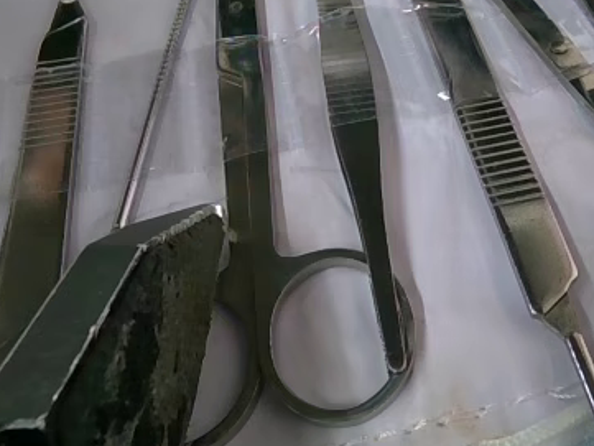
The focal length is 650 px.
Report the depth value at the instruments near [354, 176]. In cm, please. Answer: 11.2 cm
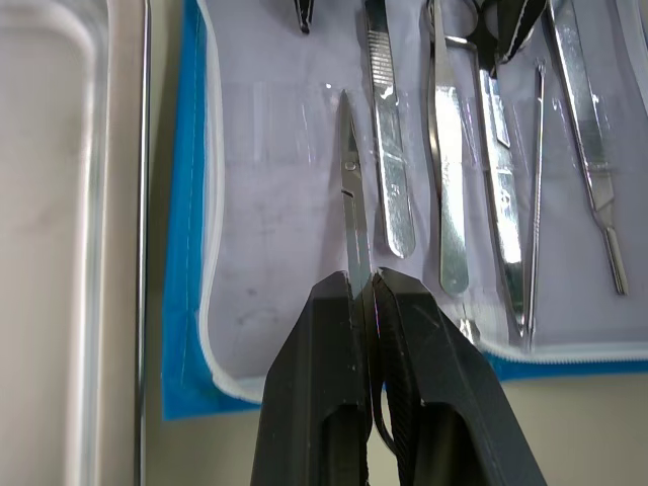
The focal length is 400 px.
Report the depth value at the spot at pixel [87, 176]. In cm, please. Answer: 13.0 cm
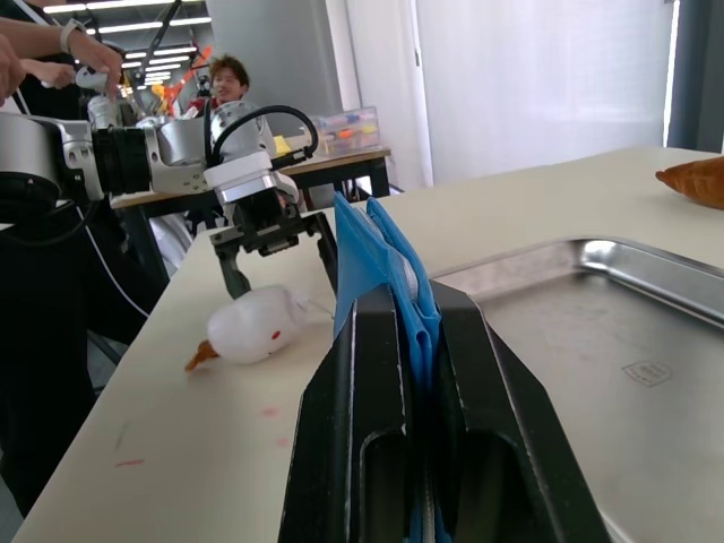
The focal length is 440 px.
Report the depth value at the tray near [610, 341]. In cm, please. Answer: 28.9 cm
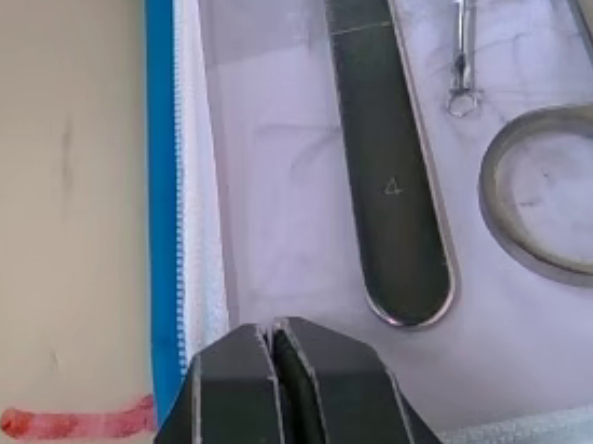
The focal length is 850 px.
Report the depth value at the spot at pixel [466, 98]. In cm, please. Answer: 12.2 cm
